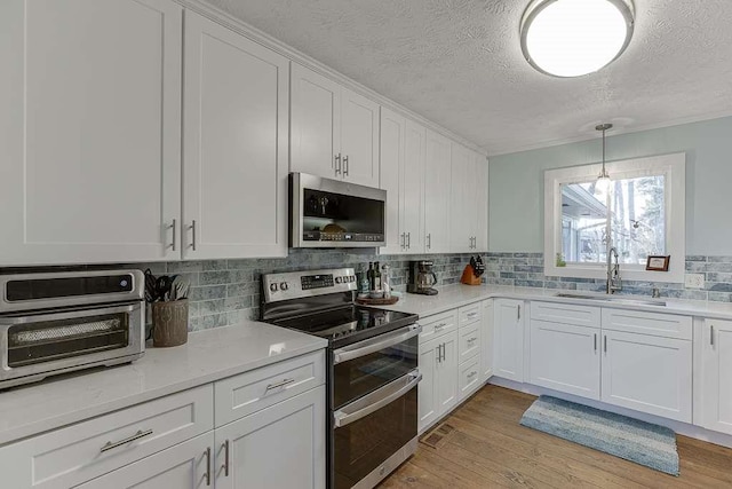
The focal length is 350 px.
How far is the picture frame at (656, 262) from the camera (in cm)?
296.4
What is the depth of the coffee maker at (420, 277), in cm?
313.9
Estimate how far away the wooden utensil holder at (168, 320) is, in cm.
153.6
